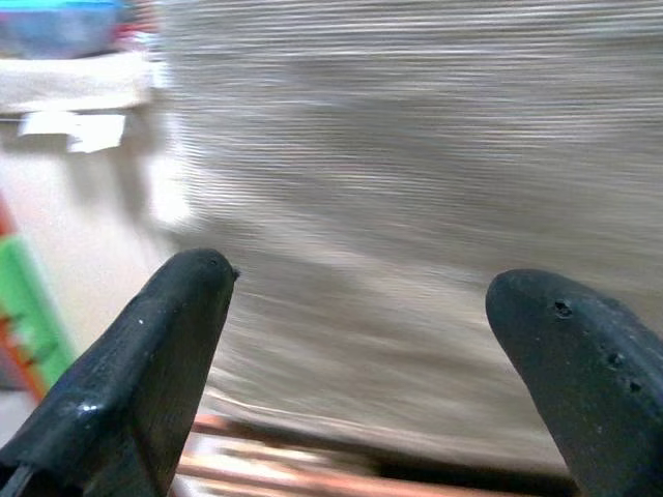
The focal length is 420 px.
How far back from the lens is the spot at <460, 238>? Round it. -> About 0.17m
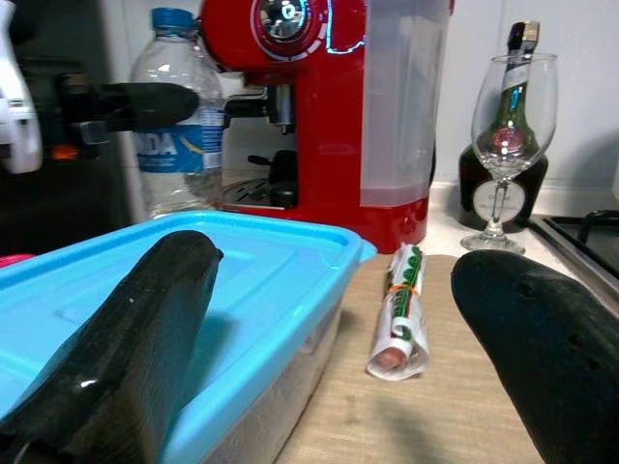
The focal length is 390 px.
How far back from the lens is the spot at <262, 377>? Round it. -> About 0.10m
